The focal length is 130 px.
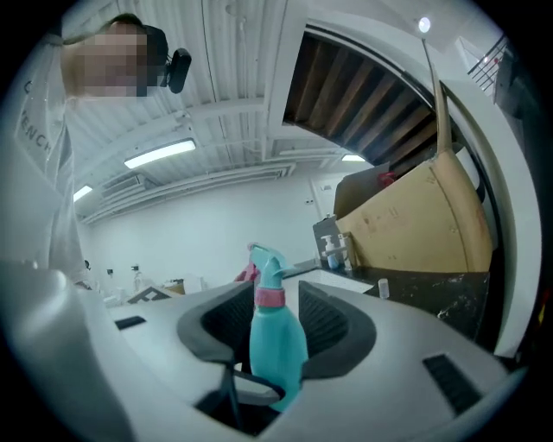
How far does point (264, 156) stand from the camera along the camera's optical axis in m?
2.140

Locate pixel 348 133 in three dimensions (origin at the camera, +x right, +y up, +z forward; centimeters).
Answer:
(102.2, 122.4, 151.5)

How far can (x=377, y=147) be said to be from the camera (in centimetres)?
151.9

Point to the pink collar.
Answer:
(270, 297)

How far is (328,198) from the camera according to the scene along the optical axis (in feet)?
9.432

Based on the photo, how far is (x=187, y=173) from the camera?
237.8 cm

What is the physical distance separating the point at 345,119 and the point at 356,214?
5.522 feet

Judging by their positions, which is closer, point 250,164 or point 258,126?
point 258,126

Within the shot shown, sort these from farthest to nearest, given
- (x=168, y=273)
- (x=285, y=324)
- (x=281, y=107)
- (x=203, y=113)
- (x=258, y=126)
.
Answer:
(x=168, y=273), (x=258, y=126), (x=281, y=107), (x=203, y=113), (x=285, y=324)

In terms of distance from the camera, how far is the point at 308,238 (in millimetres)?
2625

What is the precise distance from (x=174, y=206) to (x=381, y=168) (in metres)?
3.373

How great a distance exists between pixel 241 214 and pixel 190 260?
1394mm

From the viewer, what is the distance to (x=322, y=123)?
1.597m

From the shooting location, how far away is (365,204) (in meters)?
0.403

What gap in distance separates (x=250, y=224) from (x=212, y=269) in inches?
46.13

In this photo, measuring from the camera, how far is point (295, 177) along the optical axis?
2899 mm

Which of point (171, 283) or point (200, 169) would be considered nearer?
point (171, 283)

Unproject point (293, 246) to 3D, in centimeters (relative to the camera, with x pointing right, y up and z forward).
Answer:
(33.3, -54.3, 255.7)
